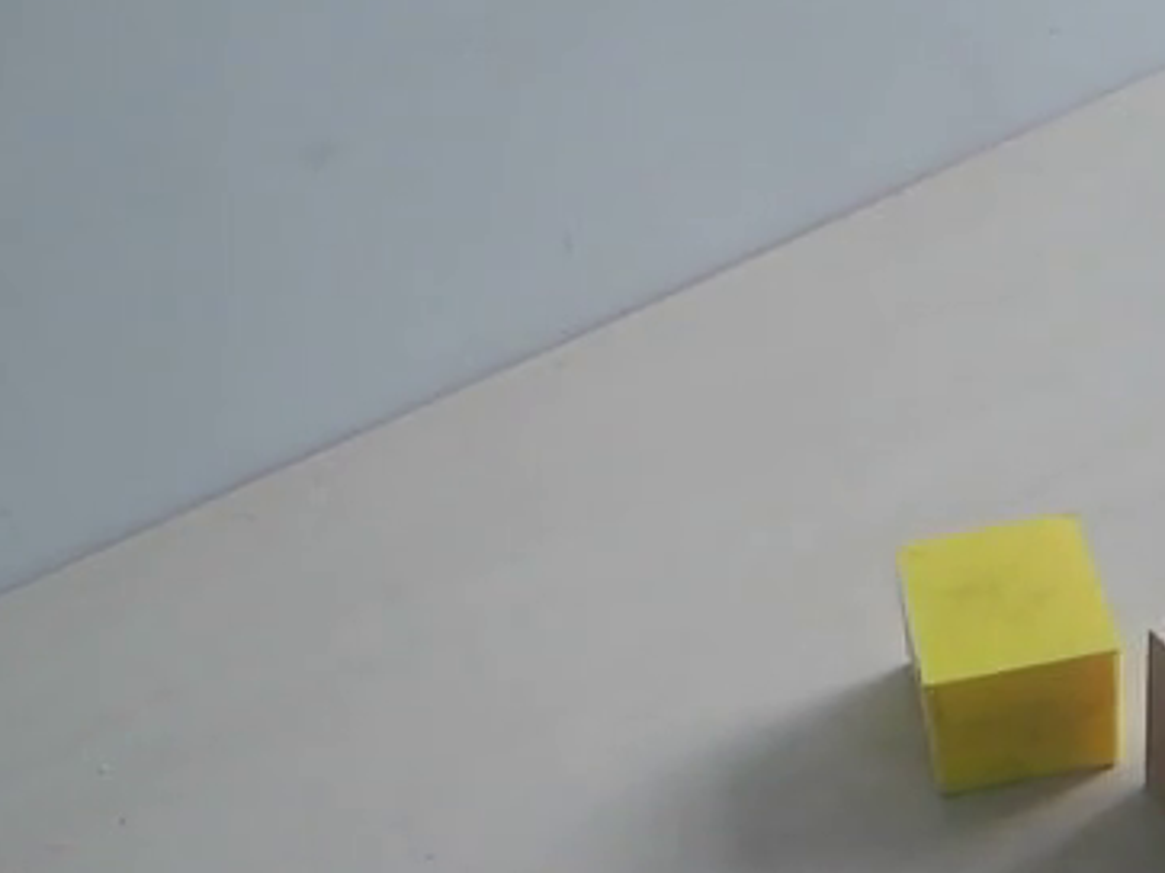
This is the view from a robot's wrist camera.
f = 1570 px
Would you say the yellow cube is wider than 2.6 cm?
yep
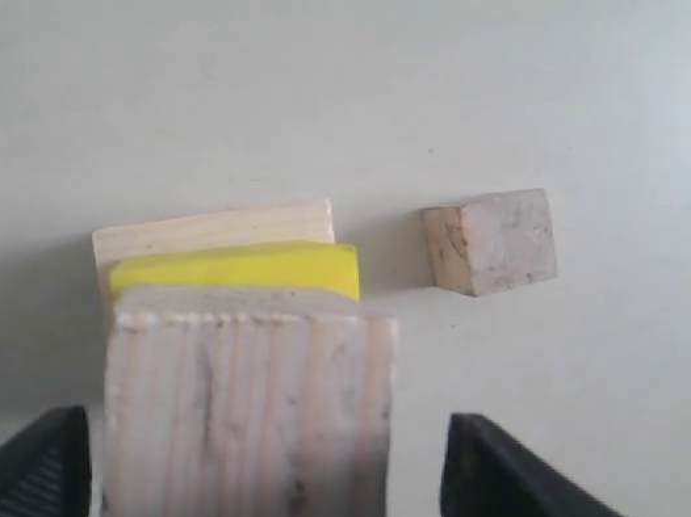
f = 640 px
Would you say the smallest cube is wider than 10 cm?
nope
